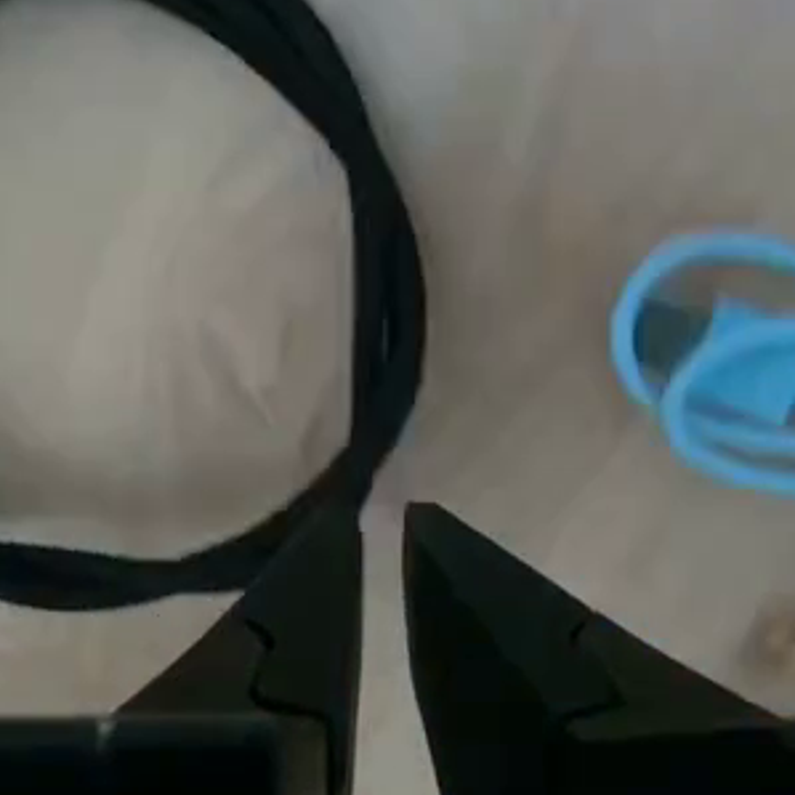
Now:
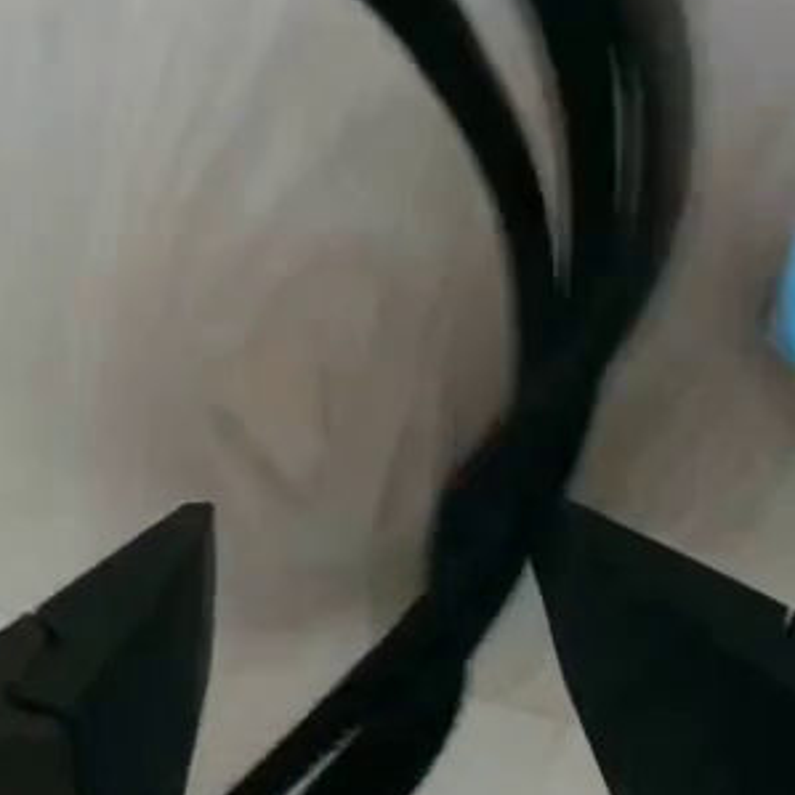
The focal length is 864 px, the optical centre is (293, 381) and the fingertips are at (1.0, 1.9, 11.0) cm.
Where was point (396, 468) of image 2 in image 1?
[325, 398]
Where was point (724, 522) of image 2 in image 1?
[560, 488]
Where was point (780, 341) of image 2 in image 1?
[609, 355]
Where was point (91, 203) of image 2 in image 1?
[126, 182]
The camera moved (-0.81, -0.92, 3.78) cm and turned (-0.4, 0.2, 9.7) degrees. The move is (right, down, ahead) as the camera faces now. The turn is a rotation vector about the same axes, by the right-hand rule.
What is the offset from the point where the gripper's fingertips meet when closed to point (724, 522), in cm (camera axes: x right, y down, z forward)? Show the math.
In image 1: (560, 488)
Lens distortion: small
With the camera's turn undone = (560, 488) rotated by (0.4, -0.2, -9.7) degrees = (570, 436)
Parallax in x = 570 - 724 = -154 px
Pixels from centre = 570 - 293 = 277 px
Depth = (focal length · move right - pixels from centre · move ahead) / parallax = (864 · (-0.81) - 277 · 3.78) / (-154) = (-699.84 - 1047.06) / (-154) = -1746.9 / (-154) = 11.3 cm
Right of the camera = (x - centre x) · depth / focal length = (724 - 293) · 11.3 / 864 = 5.6 cm
Down from the camera = (y - centre y) · depth / focal length = (522 - 381) · 11.3 / 864 = 1.8 cm
From the fingertips = (right, down, depth) - fingertips = (5.6, 1.8, 11.3) - (1.0, 1.9, 11.0) = (4.6, -0.1, 0.3) cm
Between the fingers? maybe
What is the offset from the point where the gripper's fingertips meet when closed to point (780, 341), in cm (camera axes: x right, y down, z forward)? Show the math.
In image 1: (609, 355)
Lens distortion: small
With the camera's turn undone = (609, 355) rotated by (0.4, -0.2, -9.7) degrees = (596, 296)
Parallax in x = 596 - 780 = -184 px
Pixels from centre = 596 - 293 = 303 px
Depth = (focal length · move right - pixels from centre · move ahead) / parallax = (864 · (-0.81) - 303 · 3.78) / (-184) = (-699.84 - 1145.34) / (-184) = -1845.18 / (-184) = 10.0 cm
Right of the camera = (x - centre x) · depth / focal length = (780 - 293) · 10.0 / 864 = 5.6 cm
Down from the camera = (y - centre y) · depth / focal length = (341 - 381) · 10.0 / 864 = -0.5 cm
From the fingertips = (right, down, depth) - fingertips = (5.6, -0.5, 10.0) - (1.0, 1.9, 11.0) = (4.6, -2.4, -1.0) cm
Between the fingers? no
